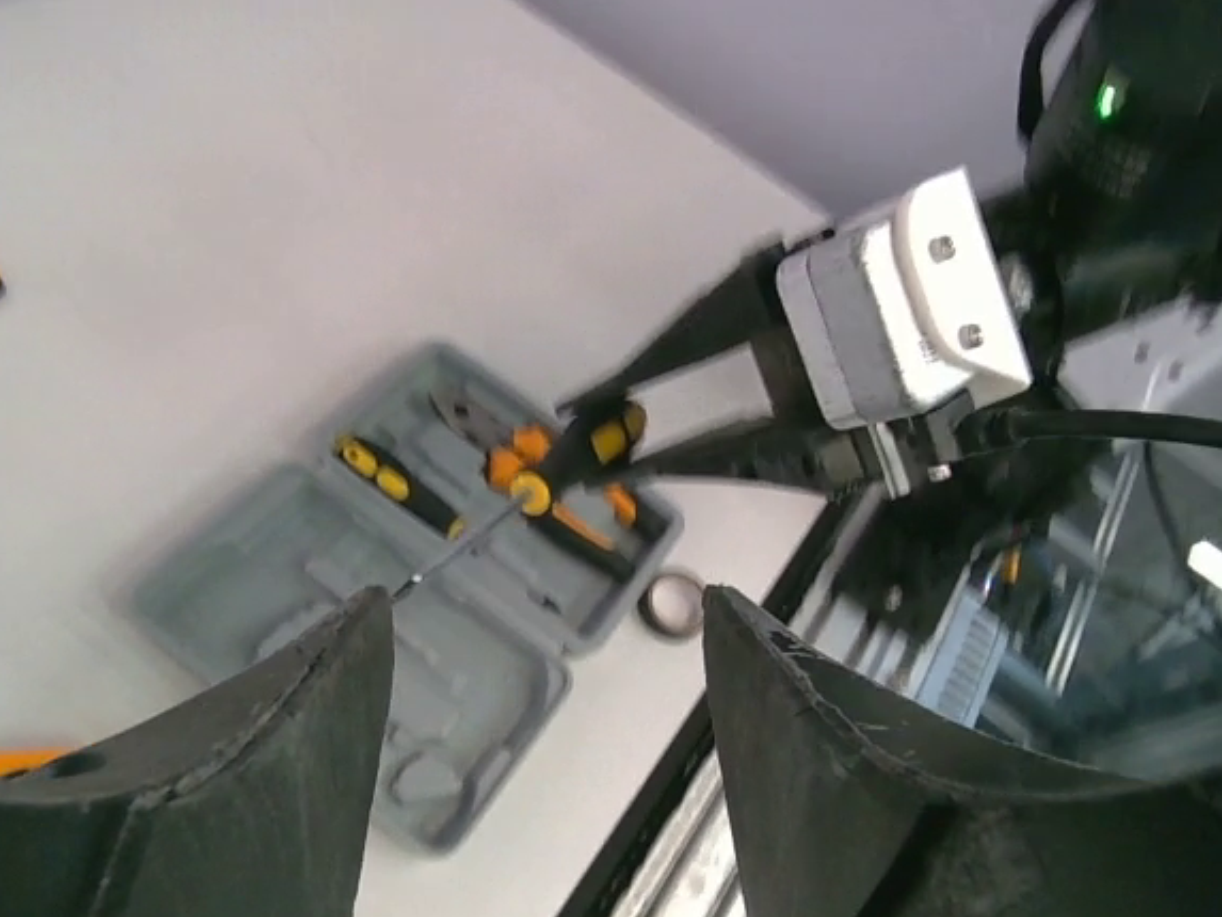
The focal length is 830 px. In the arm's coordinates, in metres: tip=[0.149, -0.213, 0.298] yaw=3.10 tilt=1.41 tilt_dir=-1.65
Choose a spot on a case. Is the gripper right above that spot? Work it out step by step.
Case: pixel (489, 632)
Going straight down, the gripper lands at: (399, 845)
Offset right in the image ≈ 0.039 m
Offset up in the image ≈ 0.112 m
Image right, in the arm's axes = (cos(yaw), sin(yaw)) = (cos(3.10), sin(3.10)) = (-0.999, 0.042)
Image up, in the arm's axes = (-sin(yaw), cos(yaw)) = (-0.042, -0.999)
Move = offset right · image right + offset up · image up = 0.039 · (-0.999, 0.042) + 0.112 · (-0.042, -0.999) = (-0.044, -0.110) m
New position = tip + move = (0.149, -0.213) + (-0.044, -0.110) = (0.105, -0.323) m
Distance to move = √((-0.044)² + (-0.110)²) = 0.118 m
Lined up (within 0.02 m)? 0.118 ≥ 0.02, so no
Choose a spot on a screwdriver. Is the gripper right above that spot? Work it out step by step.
Screwdriver: pixel (602, 433)
Going straight down, the gripper lands at: (399, 845)
Offset right in the image ≈ 0.046 m
Offset up in the image ≈ 0.116 m
Image right, in the arm's axes = (cos(yaw), sin(yaw)) = (cos(3.10), sin(3.10)) = (-0.999, 0.042)
Image up, in the arm's axes = (-sin(yaw), cos(yaw)) = (-0.042, -0.999)
Move = offset right · image right + offset up · image up = 0.046 · (-0.999, 0.042) + 0.116 · (-0.042, -0.999) = (-0.051, -0.114) m
New position = tip + move = (0.149, -0.213) + (-0.051, -0.114) = (0.098, -0.327) m
Distance to move = √((-0.051)² + (-0.114)²) = 0.125 m
Lined up (within 0.02 m)? 0.125 ≥ 0.02, so no
